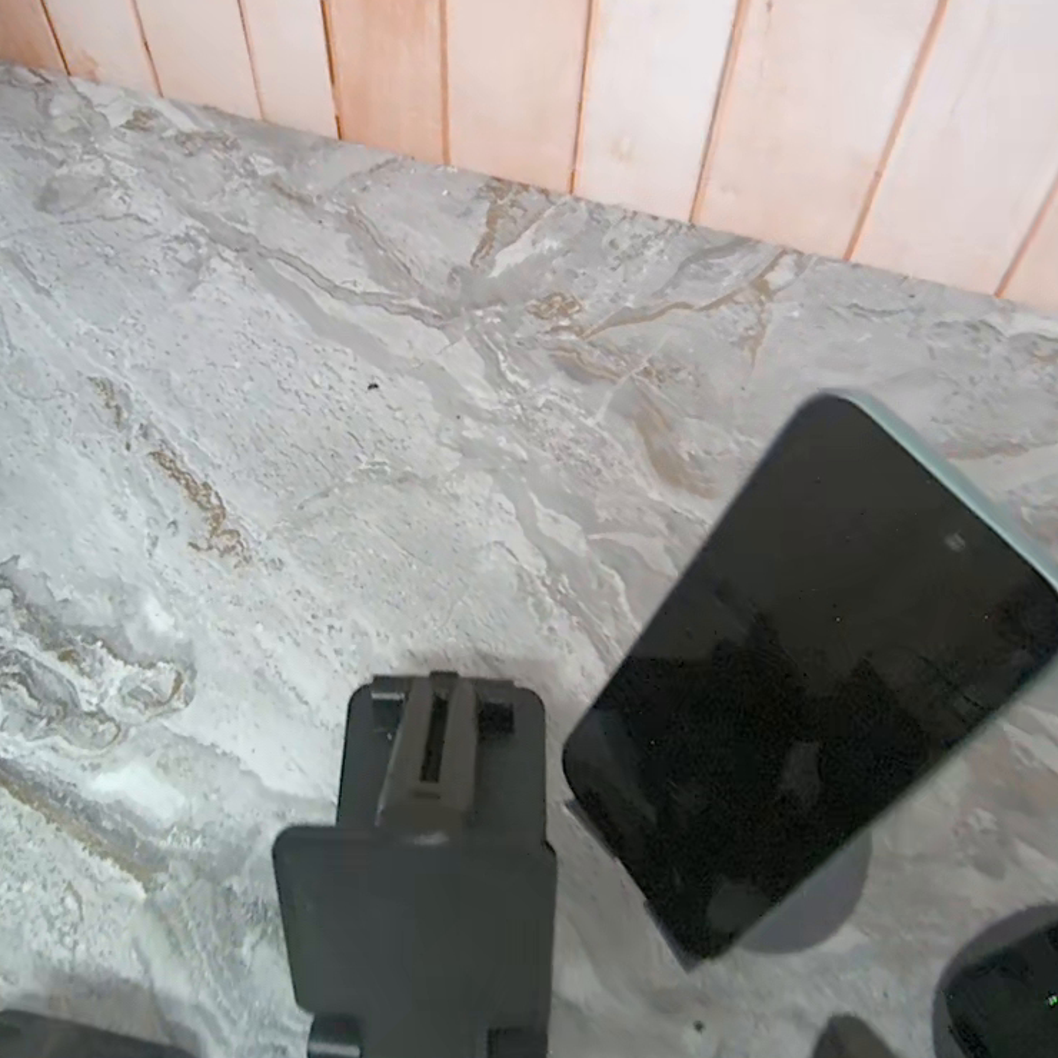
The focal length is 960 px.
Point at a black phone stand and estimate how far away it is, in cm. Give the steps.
Pixel: (415, 895)
Opposite edges: (279, 898), (553, 906)
Size in pixels = √((553 − 279)² + (906 − 898)²) = 274 px
Actual size ≈ 6.6 cm
Depth = focal length × actual size ÷ size in pixels = 960 × 6.6 ÷ 274 = 23.1 cm
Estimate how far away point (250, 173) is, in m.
0.505
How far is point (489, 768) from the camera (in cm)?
32.4
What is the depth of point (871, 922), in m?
0.302
